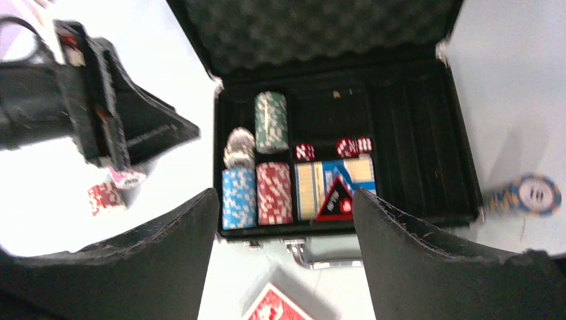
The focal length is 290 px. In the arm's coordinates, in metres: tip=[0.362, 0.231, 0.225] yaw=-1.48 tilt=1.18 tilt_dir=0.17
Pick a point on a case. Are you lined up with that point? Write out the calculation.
Case: pixel (319, 50)
Where the gripper would land if lowered vertically: (317, 221)
Gap right in the picture: about 0.012 m
Gap up in the picture: about 0.206 m
Picture right, in the arm's axes = (cos(yaw), sin(yaw)) = (cos(-1.48), sin(-1.48)) = (0.091, -0.996)
Picture up, in the arm's axes = (-sin(yaw), cos(yaw)) = (0.996, 0.091)
Move = gap right * picture right + gap up * picture up = 0.012 * (0.091, -0.996) + 0.206 * (0.996, 0.091) = (0.206, 0.007) m
Goal = tip + move = (0.362, 0.231) + (0.206, 0.007) = (0.568, 0.238) m
Distance to move = sqrt(0.206^2 + 0.007^2) = 0.206 m
Lined up (within 0.02 m)? 0.206 >= 0.02, so no
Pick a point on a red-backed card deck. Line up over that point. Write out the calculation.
Red-backed card deck: pixel (273, 307)
Where the gripper would land if lowered vertically: (317, 221)
Gap right in the picture: about -0.054 m
Gap up in the picture: about -0.093 m
Picture right, in the arm's axes = (cos(yaw), sin(yaw)) = (cos(-1.48), sin(-1.48)) = (0.091, -0.996)
Picture up, in the arm's axes = (-sin(yaw), cos(yaw)) = (0.996, 0.091)
Move = gap right * picture right + gap up * picture up = -0.054 * (0.091, -0.996) + (-0.093) * (0.996, 0.091) = (-0.098, 0.045) m
Goal = tip + move = (0.362, 0.231) + (-0.098, 0.045) = (0.264, 0.276) m
Distance to move = sqrt((-0.098)^2 + 0.045^2) = 0.108 m
Already lined up (within 0.02 m)? 0.108 >= 0.02, so no
